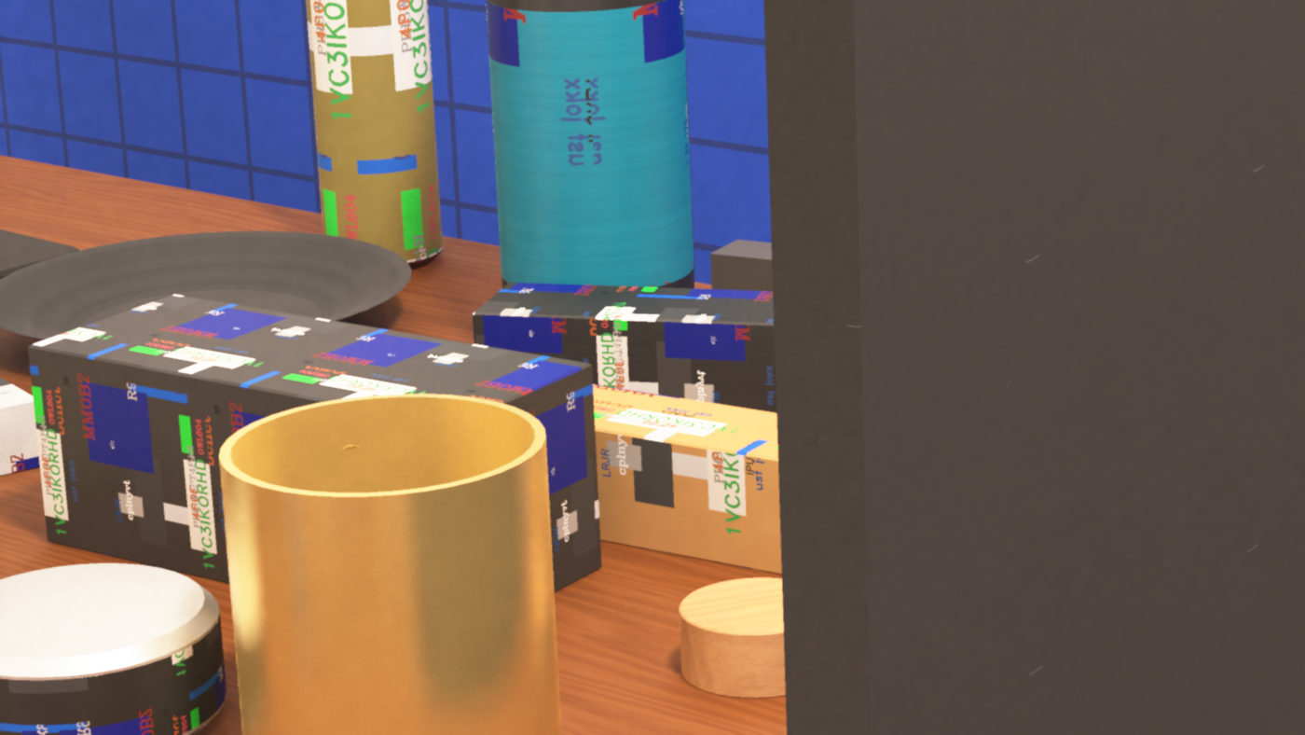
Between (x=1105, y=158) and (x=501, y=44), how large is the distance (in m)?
0.618

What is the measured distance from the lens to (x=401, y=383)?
1.030 metres

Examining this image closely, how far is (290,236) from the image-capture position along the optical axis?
1428 mm

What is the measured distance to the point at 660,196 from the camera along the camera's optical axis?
1238mm

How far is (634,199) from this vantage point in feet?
4.039

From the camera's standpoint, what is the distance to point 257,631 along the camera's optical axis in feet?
2.926

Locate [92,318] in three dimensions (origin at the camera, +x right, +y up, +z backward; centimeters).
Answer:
(-23.8, 2.1, -137.0)

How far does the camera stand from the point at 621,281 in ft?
4.062

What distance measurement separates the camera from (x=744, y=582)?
0.989m

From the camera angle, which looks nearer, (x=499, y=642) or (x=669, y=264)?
(x=499, y=642)

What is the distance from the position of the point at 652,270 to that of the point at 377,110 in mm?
219

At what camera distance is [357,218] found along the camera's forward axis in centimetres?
142.5

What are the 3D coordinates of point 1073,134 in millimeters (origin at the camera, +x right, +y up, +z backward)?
(81, 45, -623)

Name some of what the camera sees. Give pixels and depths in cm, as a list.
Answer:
- cylinder (734, 638): 94.9 cm

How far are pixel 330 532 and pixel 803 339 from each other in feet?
1.002

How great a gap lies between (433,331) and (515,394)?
333mm

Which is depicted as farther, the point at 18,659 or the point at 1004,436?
the point at 18,659

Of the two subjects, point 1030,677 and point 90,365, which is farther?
point 90,365
